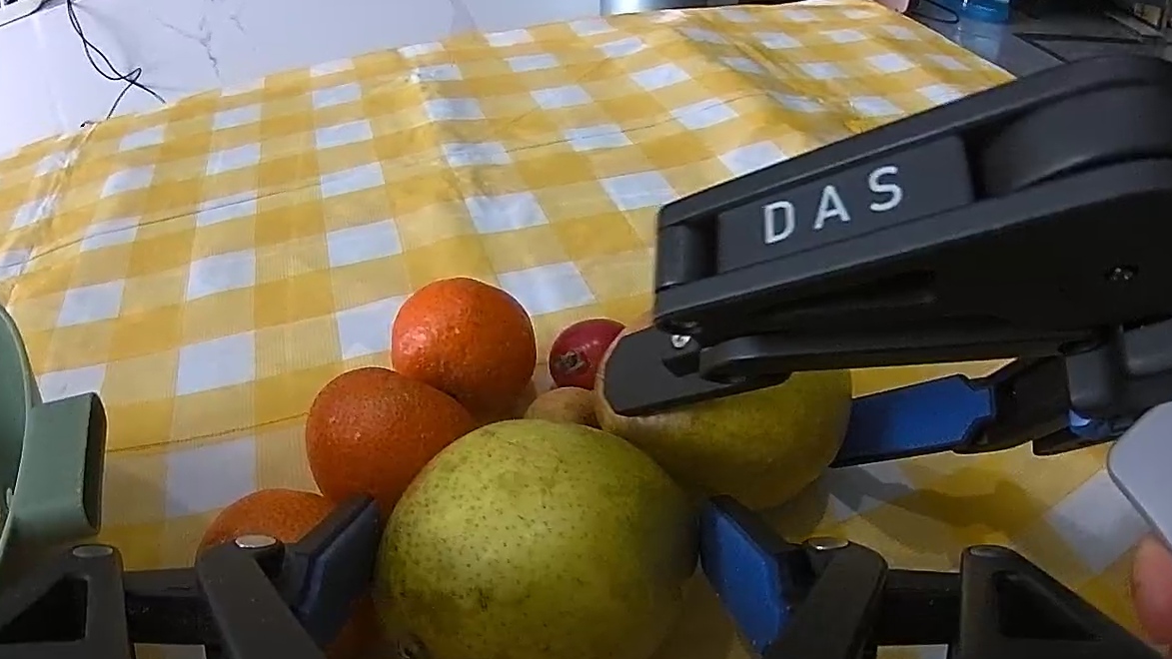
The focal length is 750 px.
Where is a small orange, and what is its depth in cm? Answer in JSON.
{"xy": [374, 428], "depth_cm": 17.8}
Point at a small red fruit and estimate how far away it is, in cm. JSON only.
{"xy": [569, 364], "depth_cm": 22.0}
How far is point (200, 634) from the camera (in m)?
0.091
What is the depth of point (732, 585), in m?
0.123
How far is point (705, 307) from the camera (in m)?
0.100
